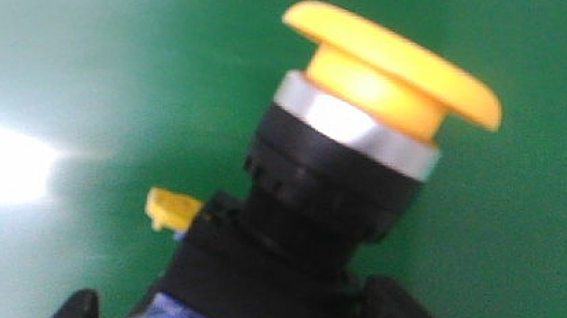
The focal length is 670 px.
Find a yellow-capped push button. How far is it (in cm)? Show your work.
Pixel: (372, 68)
Opposite edges: (370, 113), (406, 40)
Span in pixels = √((406 - 370)² + (113 - 40)²) = 81 px
Real span ≈ 1.2 cm
Distance = focal length × real span / span in pixels = 670 × 1.2 / 81 = 9.9 cm
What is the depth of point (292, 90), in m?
0.109
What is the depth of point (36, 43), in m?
0.193
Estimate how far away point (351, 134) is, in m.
0.103
